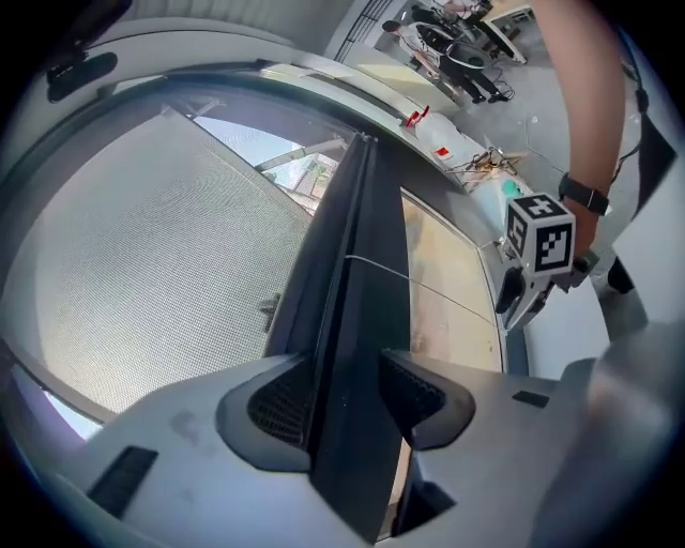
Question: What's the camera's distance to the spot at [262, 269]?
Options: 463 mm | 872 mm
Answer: 463 mm

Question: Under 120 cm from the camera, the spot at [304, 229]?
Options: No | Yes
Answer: Yes

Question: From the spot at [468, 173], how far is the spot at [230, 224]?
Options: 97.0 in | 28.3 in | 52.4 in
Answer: 52.4 in

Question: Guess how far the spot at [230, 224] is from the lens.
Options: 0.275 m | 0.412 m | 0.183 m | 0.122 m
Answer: 0.412 m

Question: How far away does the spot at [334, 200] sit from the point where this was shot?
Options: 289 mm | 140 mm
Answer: 140 mm

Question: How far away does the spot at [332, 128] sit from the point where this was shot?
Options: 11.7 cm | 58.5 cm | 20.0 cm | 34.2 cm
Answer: 34.2 cm

